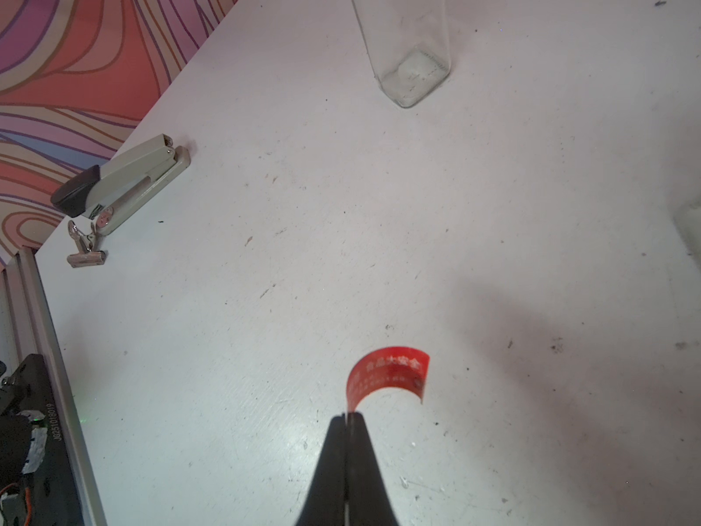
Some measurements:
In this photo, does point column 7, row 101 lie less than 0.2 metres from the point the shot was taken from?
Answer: No
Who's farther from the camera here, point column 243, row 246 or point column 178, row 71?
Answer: Point column 178, row 71
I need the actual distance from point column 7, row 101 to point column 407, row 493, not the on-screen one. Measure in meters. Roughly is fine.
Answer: 0.60 metres
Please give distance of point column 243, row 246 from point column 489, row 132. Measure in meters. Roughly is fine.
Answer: 0.23 metres
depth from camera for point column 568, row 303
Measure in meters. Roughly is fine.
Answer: 0.17 metres
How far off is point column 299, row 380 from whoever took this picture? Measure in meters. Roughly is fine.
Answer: 0.22 metres
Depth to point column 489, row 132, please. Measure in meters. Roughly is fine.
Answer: 0.23 metres
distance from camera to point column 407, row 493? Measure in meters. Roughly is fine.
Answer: 0.17 metres
